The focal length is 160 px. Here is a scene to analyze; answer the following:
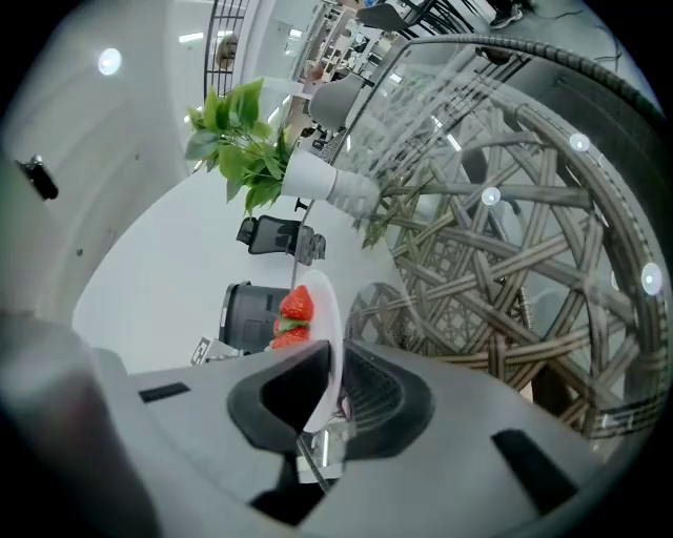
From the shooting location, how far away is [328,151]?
28.54 inches

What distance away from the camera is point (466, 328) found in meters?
0.067

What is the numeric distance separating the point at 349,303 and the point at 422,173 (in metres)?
0.153

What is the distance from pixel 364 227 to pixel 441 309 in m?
0.131

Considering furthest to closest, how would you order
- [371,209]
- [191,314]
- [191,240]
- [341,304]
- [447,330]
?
[191,240] → [191,314] → [341,304] → [371,209] → [447,330]

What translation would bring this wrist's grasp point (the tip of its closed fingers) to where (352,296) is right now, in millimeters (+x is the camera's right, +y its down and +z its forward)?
(27, -17, 77)

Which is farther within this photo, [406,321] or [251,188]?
[251,188]

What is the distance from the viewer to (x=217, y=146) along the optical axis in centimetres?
18.5

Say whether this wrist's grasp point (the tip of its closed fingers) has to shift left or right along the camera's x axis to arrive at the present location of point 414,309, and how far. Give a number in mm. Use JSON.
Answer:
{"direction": "right", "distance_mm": 62}

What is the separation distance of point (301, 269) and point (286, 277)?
1.580 metres

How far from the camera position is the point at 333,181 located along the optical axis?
0.300 m

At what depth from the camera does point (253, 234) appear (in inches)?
63.89

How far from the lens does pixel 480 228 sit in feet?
0.223

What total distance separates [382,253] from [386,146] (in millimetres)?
138

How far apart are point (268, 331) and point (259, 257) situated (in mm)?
1121

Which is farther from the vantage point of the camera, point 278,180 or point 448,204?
point 278,180

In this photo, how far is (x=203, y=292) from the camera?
150.6cm

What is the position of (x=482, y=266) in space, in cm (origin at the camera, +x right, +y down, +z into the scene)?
(7.6, 0.0, 6.5)

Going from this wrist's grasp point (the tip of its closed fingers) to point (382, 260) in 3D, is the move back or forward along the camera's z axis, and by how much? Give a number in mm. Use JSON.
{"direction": "forward", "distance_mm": 41}

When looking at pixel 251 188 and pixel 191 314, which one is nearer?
pixel 251 188

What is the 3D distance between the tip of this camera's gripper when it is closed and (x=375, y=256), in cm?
9.3

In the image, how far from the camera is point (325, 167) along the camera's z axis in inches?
11.25

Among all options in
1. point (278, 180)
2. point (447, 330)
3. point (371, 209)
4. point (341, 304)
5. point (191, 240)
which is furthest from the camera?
point (191, 240)

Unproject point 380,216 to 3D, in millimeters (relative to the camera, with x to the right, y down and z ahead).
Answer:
(47, -52, 161)

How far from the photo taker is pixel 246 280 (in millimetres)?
1752

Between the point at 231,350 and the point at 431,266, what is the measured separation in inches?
11.89

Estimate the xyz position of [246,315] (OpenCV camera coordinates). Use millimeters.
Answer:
(-648, 358, 1036)
